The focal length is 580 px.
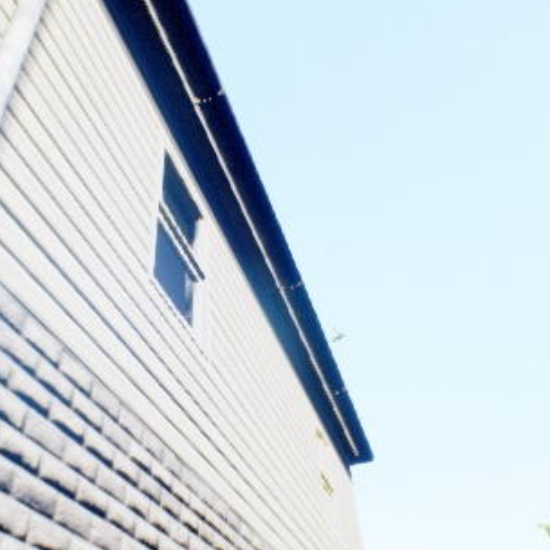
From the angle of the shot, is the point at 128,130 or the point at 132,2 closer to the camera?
the point at 128,130

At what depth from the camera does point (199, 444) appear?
365 centimetres

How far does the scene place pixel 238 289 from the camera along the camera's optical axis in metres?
5.84

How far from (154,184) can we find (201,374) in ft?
4.59

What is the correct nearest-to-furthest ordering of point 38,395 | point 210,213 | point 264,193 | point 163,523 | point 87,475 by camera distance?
point 38,395 < point 87,475 < point 163,523 < point 210,213 < point 264,193

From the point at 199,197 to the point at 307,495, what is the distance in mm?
3621

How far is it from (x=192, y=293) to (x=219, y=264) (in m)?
0.63

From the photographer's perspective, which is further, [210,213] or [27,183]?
[210,213]

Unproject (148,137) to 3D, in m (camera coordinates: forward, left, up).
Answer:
(4.27, 0.96, 1.01)

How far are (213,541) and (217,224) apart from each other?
3072 millimetres

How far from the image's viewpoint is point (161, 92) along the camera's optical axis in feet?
16.1

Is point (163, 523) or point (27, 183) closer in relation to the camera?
point (27, 183)

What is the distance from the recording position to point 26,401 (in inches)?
80.1

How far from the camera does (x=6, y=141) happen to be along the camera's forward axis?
2380 millimetres

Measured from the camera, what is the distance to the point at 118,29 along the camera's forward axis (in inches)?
167

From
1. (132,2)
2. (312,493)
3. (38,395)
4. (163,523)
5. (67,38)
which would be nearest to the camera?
(38,395)

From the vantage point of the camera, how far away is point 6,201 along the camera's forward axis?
7.42ft

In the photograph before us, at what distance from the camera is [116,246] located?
320 centimetres

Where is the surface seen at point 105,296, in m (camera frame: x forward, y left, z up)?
(2.90, 0.89, -0.12)

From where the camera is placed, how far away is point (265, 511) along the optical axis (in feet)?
15.5

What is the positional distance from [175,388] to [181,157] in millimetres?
2281

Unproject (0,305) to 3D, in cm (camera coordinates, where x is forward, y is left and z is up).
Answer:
(204, 103, -12)

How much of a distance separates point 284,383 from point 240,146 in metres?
2.83
